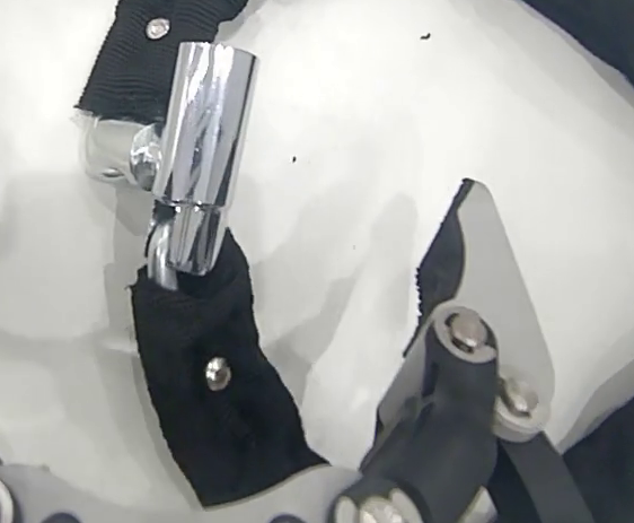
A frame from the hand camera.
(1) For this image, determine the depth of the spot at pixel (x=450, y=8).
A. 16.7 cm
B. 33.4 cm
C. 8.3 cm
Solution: A.
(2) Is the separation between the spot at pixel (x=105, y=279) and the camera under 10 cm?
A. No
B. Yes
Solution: A.
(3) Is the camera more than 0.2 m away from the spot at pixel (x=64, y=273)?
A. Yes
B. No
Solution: B.
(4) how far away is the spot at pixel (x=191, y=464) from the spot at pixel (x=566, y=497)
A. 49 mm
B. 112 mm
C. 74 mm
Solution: C.
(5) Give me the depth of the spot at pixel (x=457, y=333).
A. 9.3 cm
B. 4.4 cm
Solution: A.
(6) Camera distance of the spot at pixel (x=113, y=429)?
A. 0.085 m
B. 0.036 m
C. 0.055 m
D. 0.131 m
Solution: D.
